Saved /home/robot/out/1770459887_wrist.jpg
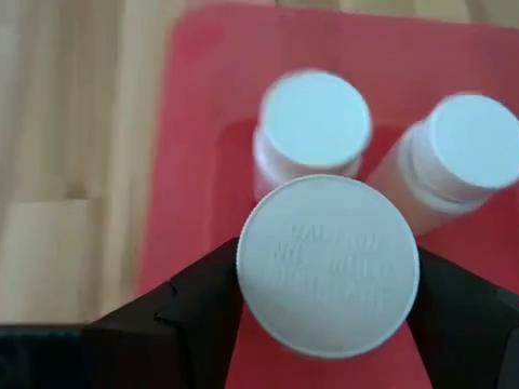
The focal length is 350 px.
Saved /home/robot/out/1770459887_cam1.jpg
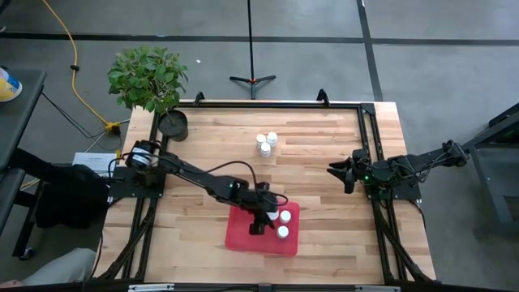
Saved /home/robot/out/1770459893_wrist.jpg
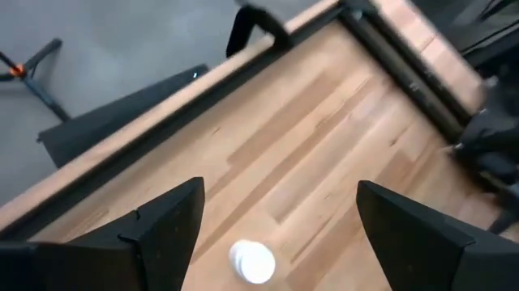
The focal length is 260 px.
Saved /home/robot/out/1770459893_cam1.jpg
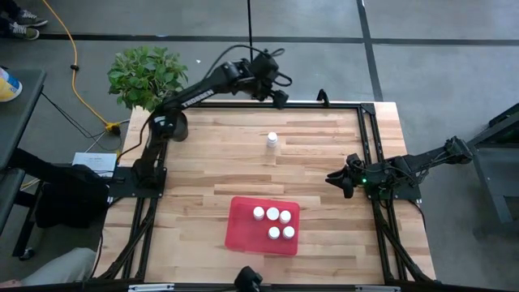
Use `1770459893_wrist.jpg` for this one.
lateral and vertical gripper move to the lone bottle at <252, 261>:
0.8 inches left, then 5.7 inches down
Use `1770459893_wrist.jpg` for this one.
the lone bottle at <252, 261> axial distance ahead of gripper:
4.5 inches
